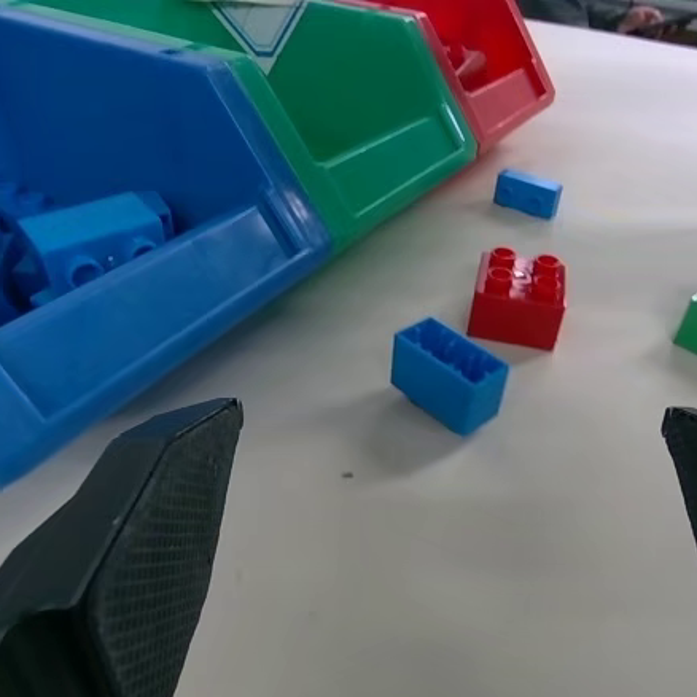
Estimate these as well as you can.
- Which way should the red block at (x=517, y=306) slide to get closer to the centre of the photo, right or left?
= left
- Sorting the image centre and the red block at (x=517, y=306) by x descending, which comes first, the object or the centre?
= the object
